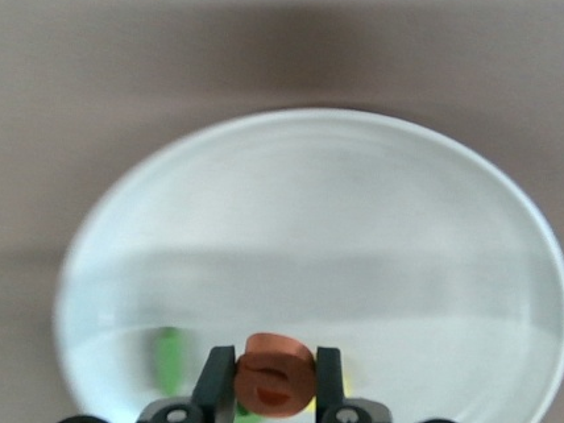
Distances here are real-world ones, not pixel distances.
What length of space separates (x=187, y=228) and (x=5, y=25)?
97 mm

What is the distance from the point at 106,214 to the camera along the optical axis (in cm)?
18.5

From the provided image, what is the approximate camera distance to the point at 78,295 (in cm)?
20.1

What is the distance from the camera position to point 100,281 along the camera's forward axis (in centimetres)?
20.5

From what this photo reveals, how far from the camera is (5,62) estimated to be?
187 millimetres

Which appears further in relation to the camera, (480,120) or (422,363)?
(422,363)

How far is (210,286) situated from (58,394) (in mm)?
100

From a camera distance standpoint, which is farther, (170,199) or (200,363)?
(200,363)

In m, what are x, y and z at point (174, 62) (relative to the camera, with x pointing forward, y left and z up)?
(0.183, 0.038, 0.053)

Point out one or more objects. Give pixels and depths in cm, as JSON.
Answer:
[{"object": "beige plate", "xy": [322, 204], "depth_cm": 19.9}]

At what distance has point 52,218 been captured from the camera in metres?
0.21

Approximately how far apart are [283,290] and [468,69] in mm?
114

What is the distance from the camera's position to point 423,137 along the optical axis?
0.17 metres

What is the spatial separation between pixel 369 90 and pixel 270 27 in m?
0.04

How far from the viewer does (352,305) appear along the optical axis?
21.8 centimetres

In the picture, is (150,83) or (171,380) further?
(171,380)

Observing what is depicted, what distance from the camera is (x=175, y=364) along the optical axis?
9.14 inches

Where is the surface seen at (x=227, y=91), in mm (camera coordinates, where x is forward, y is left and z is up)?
(186, 20, 44)
